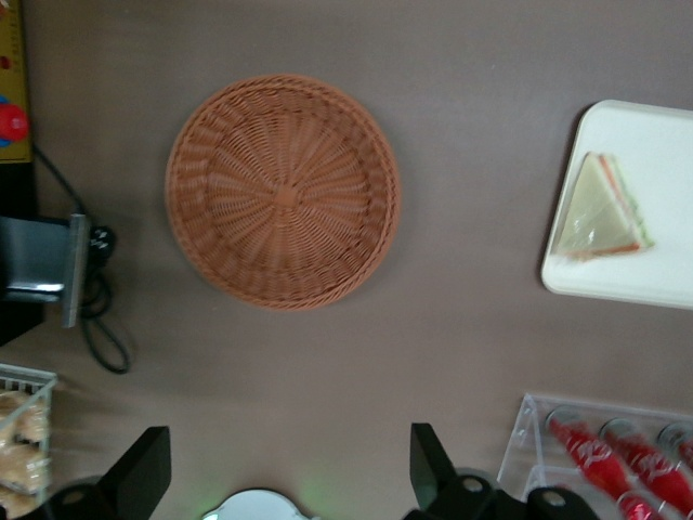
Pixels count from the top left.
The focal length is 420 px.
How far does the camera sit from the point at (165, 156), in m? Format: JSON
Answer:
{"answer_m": 0.560}
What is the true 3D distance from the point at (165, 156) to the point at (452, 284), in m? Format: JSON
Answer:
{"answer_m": 0.438}
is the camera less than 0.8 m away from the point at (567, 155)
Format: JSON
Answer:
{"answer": true}
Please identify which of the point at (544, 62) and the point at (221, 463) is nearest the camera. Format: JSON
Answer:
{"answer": "point at (544, 62)"}
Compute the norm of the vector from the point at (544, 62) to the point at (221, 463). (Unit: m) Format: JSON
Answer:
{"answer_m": 0.770}
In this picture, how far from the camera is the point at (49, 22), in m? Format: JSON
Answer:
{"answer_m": 0.516}
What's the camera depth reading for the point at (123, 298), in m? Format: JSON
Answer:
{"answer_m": 0.615}
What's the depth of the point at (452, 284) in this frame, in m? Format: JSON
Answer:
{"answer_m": 0.619}
